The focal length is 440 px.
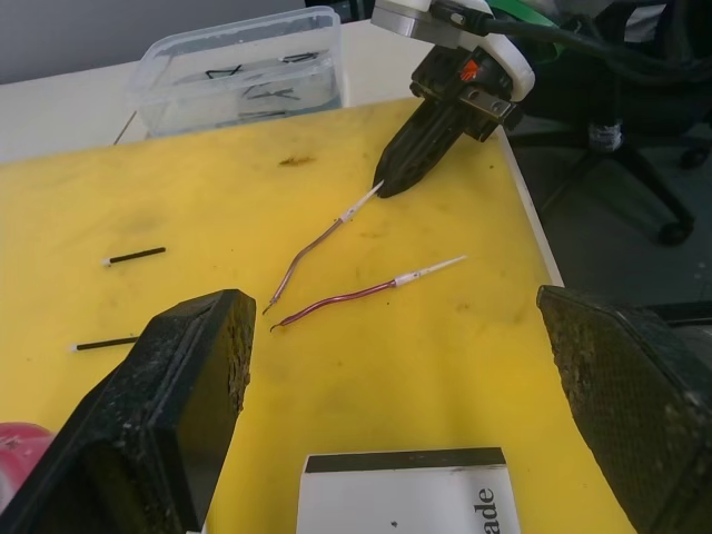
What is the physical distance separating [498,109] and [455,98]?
0.028 metres

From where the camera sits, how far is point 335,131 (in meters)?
0.381

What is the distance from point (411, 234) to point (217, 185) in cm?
17.2

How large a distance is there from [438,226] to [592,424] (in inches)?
8.28

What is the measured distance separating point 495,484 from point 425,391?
5.1 cm

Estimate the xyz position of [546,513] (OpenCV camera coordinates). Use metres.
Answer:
(0.076, 0.100, 0.174)

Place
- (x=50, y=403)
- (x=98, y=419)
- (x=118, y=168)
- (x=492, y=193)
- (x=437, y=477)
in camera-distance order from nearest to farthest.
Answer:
(x=98, y=419) → (x=437, y=477) → (x=50, y=403) → (x=492, y=193) → (x=118, y=168)

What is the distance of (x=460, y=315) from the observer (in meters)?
0.237

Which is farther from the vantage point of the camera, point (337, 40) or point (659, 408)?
point (337, 40)

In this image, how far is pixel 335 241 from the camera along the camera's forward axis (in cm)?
28.9

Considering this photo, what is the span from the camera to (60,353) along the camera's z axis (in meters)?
0.263

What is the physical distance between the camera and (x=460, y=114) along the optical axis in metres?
0.284

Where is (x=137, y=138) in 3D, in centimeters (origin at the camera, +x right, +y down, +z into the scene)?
(-23.0, -13.2, 45.7)

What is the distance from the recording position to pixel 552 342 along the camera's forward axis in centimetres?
9.6

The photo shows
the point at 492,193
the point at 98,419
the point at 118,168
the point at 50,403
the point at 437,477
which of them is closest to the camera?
the point at 98,419

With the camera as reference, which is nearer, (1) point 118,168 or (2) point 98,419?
(2) point 98,419

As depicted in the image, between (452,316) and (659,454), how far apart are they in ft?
0.572

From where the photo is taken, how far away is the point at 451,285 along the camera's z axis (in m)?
0.251

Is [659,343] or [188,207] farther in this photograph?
[188,207]

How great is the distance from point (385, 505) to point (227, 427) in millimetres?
124

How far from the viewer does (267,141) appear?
38.9 centimetres

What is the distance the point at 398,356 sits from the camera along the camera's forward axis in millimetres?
226

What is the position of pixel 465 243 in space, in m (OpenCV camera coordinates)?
(0.067, -0.013, 0.271)
